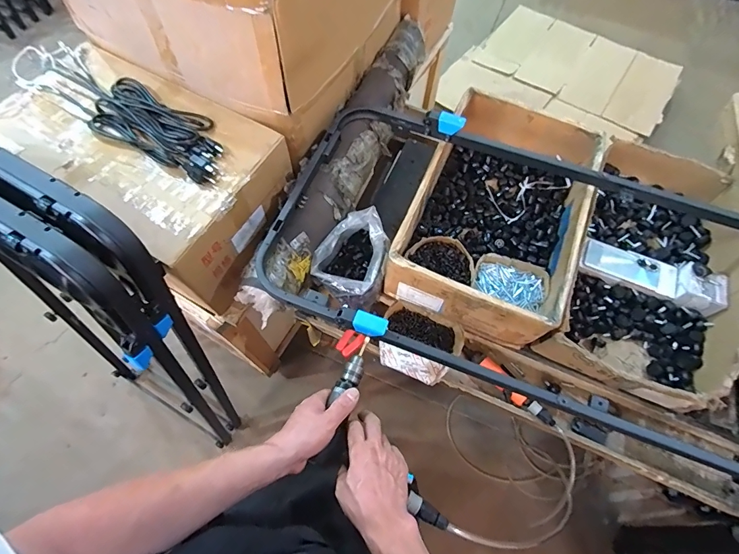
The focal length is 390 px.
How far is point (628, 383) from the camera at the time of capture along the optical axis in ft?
2.44

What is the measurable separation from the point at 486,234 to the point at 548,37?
1.85 m

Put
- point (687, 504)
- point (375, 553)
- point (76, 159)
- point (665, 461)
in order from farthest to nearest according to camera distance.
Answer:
1. point (687, 504)
2. point (665, 461)
3. point (76, 159)
4. point (375, 553)

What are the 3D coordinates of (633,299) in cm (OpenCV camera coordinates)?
(59.6, 5.1, 87.7)

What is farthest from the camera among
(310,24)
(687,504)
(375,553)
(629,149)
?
(687,504)

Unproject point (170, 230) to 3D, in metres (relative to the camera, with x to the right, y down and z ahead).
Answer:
(-0.354, -0.082, 0.686)

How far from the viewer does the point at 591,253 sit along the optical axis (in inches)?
35.60

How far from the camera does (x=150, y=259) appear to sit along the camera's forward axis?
65.5cm

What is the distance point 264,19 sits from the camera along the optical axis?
618mm

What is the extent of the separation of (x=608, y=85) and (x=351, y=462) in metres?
2.35

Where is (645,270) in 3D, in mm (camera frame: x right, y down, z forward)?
(625, -15, 882)

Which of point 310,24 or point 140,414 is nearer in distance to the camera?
point 310,24

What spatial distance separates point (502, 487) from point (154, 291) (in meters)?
1.19

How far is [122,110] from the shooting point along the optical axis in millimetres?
787

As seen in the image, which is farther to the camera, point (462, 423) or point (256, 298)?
point (462, 423)

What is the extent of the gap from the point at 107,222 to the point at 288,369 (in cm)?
104.2

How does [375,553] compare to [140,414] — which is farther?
[140,414]

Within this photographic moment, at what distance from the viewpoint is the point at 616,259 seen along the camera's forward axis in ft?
2.94

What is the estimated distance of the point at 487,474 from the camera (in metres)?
1.31

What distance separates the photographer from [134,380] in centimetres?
145.1

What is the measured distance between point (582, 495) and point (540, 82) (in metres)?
1.94

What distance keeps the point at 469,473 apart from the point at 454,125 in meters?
1.10

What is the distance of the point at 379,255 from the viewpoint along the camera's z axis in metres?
0.82
